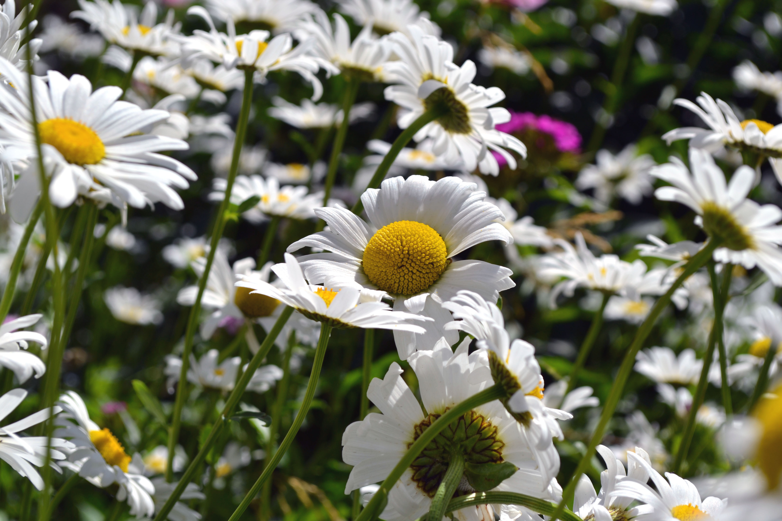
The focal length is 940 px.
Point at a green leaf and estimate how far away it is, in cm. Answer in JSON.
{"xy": [488, 474], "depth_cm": 22.4}
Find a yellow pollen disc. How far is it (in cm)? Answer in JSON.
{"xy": [405, 258], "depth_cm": 25.8}
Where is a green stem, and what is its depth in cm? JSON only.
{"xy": [203, 279], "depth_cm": 30.6}
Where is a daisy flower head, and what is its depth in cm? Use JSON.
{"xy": [422, 244], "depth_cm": 25.7}
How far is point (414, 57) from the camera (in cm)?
30.1
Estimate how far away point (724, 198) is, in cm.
21.5
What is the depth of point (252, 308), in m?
0.340
